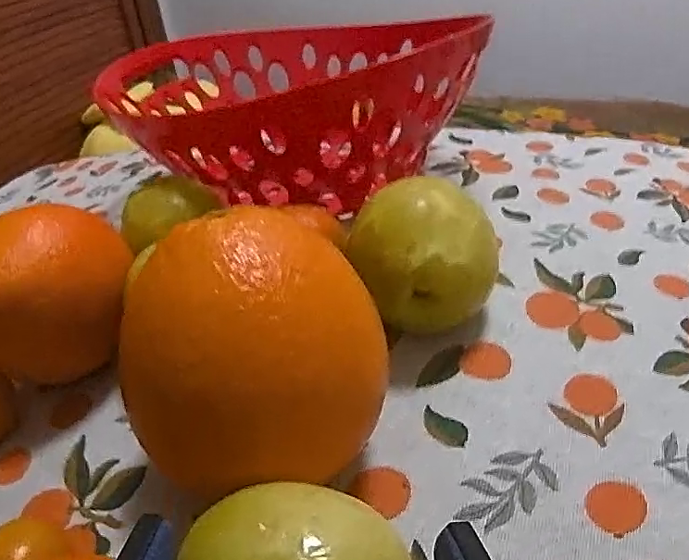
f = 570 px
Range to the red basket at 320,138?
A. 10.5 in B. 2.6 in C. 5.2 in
A. 10.5 in
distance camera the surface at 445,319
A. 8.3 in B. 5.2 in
A. 8.3 in
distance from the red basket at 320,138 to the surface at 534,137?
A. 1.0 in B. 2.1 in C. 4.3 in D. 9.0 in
D. 9.0 in
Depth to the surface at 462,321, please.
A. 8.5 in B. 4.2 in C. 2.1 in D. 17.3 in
A. 8.5 in
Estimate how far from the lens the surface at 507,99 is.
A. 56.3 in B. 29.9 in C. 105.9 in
A. 56.3 in
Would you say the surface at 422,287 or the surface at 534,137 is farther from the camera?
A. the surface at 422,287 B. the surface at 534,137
B. the surface at 534,137
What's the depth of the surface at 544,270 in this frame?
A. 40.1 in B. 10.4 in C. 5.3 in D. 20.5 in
B. 10.4 in
